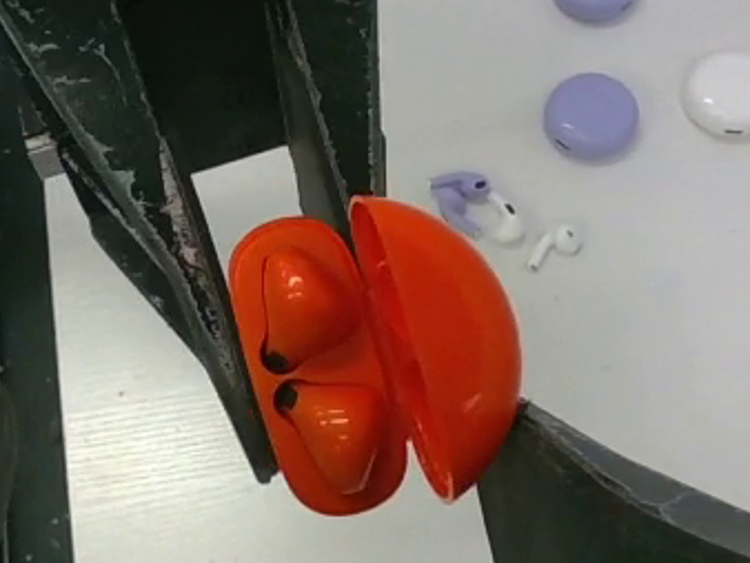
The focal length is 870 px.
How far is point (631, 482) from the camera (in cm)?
10.0
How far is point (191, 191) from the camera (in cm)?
14.9
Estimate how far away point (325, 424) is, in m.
0.132
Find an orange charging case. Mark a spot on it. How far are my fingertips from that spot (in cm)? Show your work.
Where the fingertips would meet: at (242, 404), depth ≈ 14.9 cm
Orange charging case: at (382, 346), depth ≈ 13.1 cm
Ahead = object depth - fingertip depth = 13.1 - 14.9 = -1.8 cm
Right of the fingertips ≈ 2.1 cm
Down from the fingertips ≈ -1.1 cm
Distance = √(ahead² + right² + down²) = √((-1.8)² + 2.1² + (-1.1)²) = 3.0 cm
